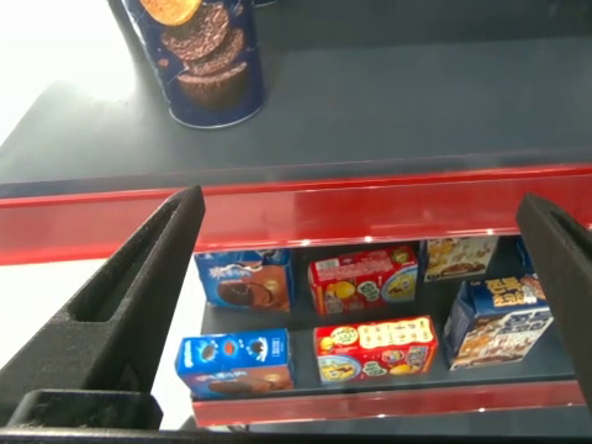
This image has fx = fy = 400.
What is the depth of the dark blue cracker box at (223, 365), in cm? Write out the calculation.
True size ≈ 13.3 cm
Edges: (177, 370), (290, 360)
Size in pixels = √((290 − 177)² + (370 − 360)²) = 113 px
Depth = focal length × true size ÷ size in pixels = 400 × 13.3 ÷ 113 = 47.1 cm
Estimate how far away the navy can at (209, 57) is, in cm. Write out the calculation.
True size ≈ 6.0 cm
Edges: (153, 66), (258, 51)
Size in pixels = √((258 − 153)² + (66 − 51)²) = 106 px
Depth = focal length × true size ÷ size in pixels = 400 × 6.0 ÷ 106 = 22.6 cm
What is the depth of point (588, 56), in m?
0.301
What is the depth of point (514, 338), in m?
0.488
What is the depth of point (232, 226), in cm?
23.1
